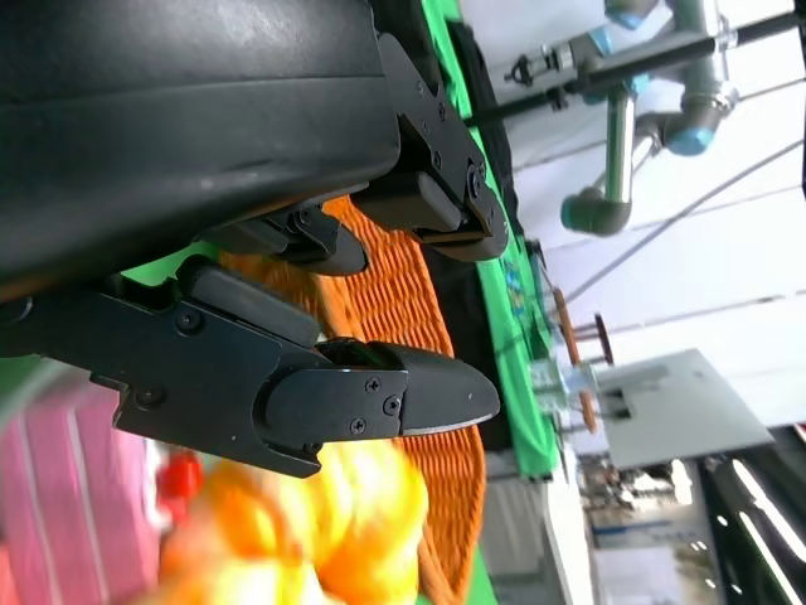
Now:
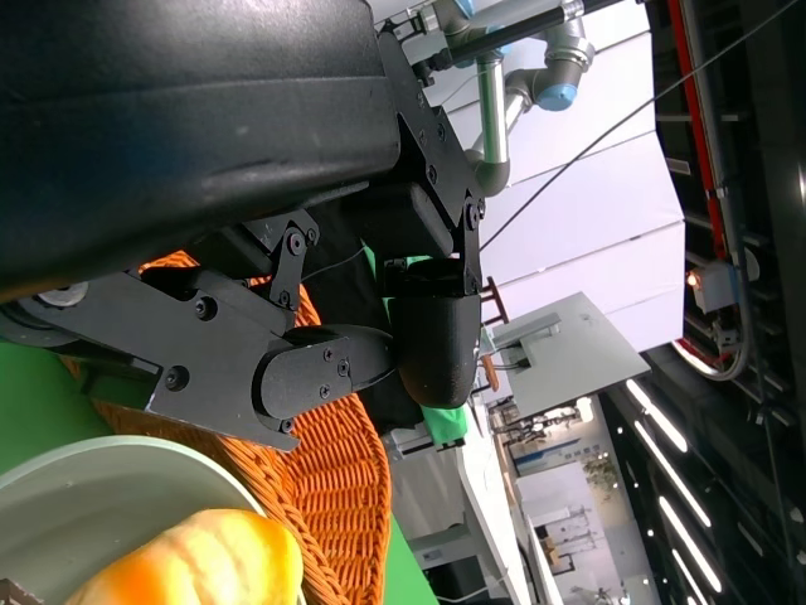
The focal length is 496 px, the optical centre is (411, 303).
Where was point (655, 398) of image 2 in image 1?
[770, 492]
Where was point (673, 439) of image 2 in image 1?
[791, 545]
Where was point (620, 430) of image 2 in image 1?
[722, 521]
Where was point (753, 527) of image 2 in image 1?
out of view
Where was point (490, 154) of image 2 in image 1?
[611, 193]
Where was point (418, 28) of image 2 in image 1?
[552, 65]
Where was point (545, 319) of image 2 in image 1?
[653, 371]
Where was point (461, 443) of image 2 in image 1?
[548, 478]
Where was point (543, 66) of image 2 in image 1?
[678, 110]
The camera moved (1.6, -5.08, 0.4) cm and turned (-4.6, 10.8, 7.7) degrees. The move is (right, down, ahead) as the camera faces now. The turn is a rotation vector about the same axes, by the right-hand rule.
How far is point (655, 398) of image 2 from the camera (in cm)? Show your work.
Match in image 1: (770, 492)
Lens distortion: small
Corrected for the turn = (770, 492) rotated by (4.6, -10.8, -7.7) degrees = (654, 393)
Disparity in y = 393 - 398 = -5 px, too small to triangulate
Estimated depth: about 542.5 cm
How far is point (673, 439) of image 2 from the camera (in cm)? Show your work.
Match in image 1: (791, 545)
Lens distortion: small
Corrected for the turn = (791, 545) rotated by (4.6, -10.8, -7.7) degrees = (673, 434)
Disparity in y = 434 - 439 = -5 px, too small to triangulate
Estimated depth: about 516.2 cm
